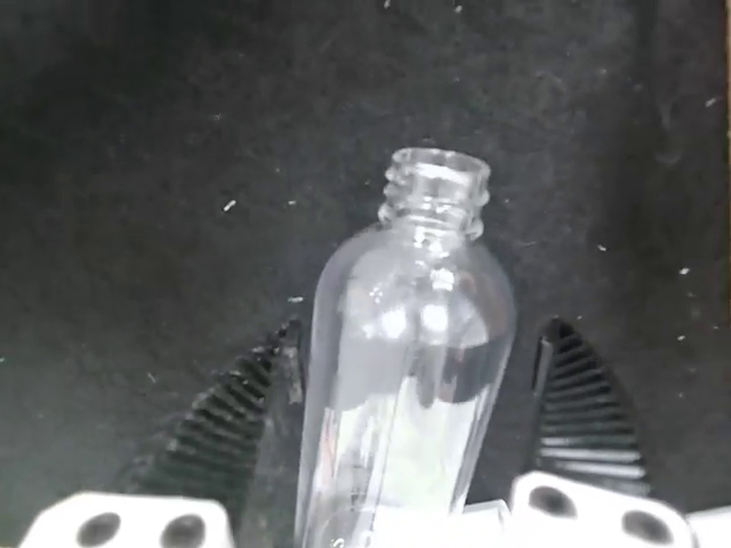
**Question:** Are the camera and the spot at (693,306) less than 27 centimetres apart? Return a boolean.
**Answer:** true

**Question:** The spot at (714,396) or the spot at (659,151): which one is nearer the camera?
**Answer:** the spot at (659,151)

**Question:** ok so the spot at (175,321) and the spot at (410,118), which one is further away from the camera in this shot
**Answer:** the spot at (175,321)

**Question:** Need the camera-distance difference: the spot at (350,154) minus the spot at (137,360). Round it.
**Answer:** about -2 centimetres

